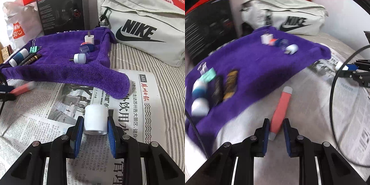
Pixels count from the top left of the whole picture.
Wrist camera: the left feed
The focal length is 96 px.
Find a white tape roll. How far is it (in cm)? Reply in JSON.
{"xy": [96, 119], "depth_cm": 10.2}
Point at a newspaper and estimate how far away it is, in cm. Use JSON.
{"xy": [31, 125], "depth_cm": 12.2}
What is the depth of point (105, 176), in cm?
7.6
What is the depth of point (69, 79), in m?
0.161
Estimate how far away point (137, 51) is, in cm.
24.1
